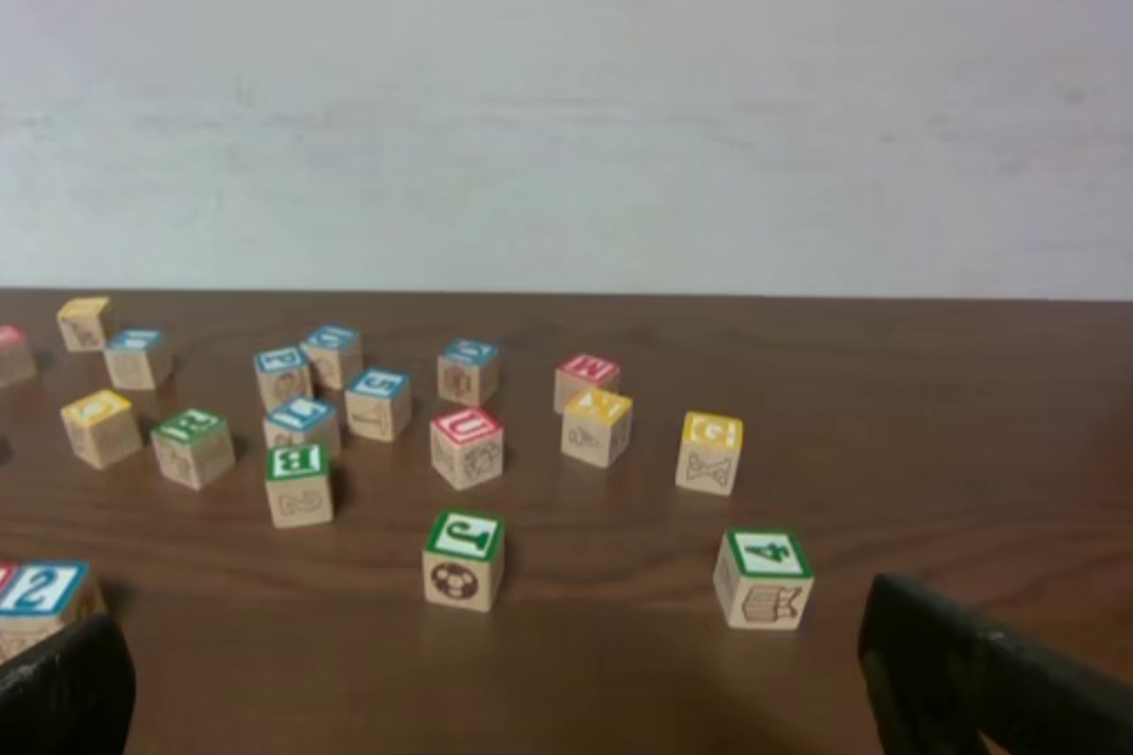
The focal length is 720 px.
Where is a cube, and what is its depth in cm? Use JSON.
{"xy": [192, 440], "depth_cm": 38.2}
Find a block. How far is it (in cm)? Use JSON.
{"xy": [763, 578], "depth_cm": 29.5}
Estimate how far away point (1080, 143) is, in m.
0.550
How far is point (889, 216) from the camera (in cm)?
58.4
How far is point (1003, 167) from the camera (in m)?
0.562
